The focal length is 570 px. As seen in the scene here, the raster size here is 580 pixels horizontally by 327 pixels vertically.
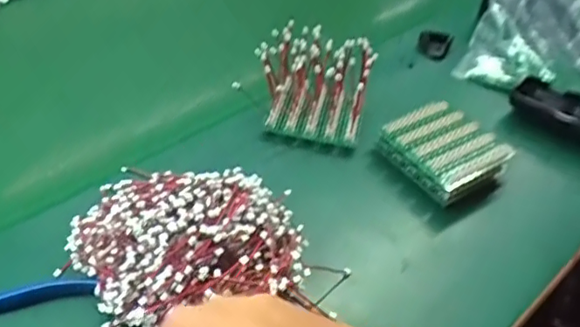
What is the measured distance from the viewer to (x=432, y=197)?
0.469 m

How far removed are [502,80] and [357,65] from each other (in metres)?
0.217

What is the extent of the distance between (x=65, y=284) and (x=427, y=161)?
29.2cm

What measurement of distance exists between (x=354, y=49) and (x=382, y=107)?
34.7 centimetres

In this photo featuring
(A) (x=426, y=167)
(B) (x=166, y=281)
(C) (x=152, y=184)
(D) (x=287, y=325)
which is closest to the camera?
(D) (x=287, y=325)

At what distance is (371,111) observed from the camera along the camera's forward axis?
0.893 m

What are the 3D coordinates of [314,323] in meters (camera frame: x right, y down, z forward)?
(0.012, 0.080, 0.287)

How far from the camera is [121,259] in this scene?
14.39 inches

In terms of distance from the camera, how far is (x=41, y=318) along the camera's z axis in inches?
14.51

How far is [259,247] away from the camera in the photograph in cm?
37.4

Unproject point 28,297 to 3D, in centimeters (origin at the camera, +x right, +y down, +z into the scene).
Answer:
(-17.2, 8.8, 37.4)

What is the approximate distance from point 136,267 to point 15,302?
87 millimetres

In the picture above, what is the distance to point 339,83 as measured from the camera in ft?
1.698

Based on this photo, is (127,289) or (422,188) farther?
(422,188)

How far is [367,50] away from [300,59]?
0.206ft

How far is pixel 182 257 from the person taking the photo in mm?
358

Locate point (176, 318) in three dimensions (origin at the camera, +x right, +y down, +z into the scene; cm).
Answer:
(-5.3, 7.3, 26.8)

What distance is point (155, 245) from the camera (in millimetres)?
356

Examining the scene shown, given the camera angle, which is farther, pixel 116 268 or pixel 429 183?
pixel 429 183

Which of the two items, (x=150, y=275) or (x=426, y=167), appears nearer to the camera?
(x=150, y=275)

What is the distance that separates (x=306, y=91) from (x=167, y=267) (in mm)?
234

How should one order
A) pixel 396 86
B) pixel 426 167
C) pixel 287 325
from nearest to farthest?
1. pixel 287 325
2. pixel 426 167
3. pixel 396 86

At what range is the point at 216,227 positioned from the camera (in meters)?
0.358
